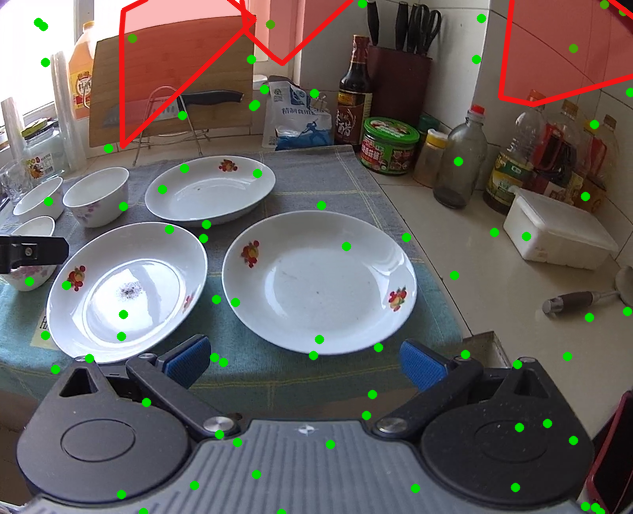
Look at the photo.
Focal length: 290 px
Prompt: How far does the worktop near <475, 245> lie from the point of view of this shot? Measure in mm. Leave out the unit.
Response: 371

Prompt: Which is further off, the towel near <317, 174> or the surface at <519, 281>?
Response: towel near <317, 174>

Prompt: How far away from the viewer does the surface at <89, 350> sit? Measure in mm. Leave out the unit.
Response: 206

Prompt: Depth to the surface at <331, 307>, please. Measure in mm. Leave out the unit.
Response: 275

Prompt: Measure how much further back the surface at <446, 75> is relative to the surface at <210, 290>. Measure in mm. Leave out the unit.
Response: 133

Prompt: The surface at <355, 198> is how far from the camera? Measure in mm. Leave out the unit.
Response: 425

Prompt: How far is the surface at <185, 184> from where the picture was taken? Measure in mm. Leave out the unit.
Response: 414

